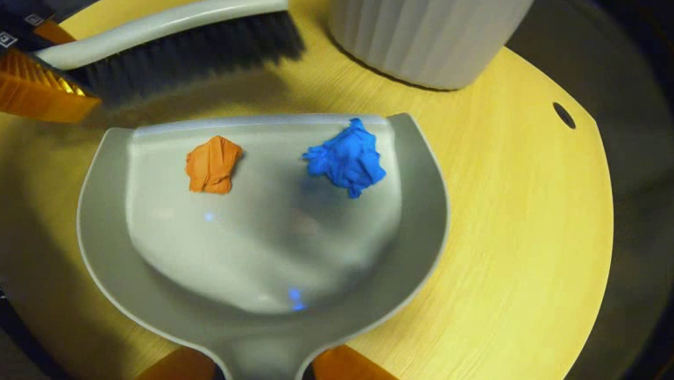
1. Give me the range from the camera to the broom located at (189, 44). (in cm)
11.3
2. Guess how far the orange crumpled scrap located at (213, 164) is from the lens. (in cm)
15.8
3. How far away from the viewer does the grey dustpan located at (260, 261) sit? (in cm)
15.0
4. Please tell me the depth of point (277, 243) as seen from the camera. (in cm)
15.6
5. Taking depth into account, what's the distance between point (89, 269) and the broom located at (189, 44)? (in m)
0.139
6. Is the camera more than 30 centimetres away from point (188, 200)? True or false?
False.
